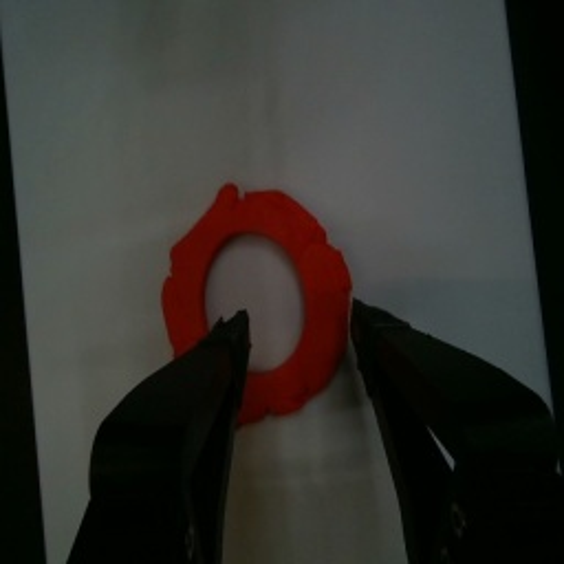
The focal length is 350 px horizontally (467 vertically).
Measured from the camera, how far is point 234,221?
0.157 meters

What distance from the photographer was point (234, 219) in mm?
157

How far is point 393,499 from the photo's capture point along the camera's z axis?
0.496ft

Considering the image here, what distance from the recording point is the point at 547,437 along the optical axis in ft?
0.232

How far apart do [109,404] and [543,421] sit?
165 millimetres

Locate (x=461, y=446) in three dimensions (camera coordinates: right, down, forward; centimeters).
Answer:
(3.7, 2.6, 7.1)

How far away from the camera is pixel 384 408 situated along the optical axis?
0.384 ft

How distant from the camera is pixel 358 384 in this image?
0.507 ft

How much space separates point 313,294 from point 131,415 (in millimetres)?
92

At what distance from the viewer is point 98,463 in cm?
7.0

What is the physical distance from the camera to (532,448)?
7.1 cm

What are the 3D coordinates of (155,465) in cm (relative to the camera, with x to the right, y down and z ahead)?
(-2.6, 2.8, 7.0)

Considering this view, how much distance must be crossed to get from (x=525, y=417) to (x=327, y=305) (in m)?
0.087

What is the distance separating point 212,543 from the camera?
0.098 metres

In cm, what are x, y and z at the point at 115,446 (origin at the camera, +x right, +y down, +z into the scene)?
(-3.5, 2.6, 7.1)
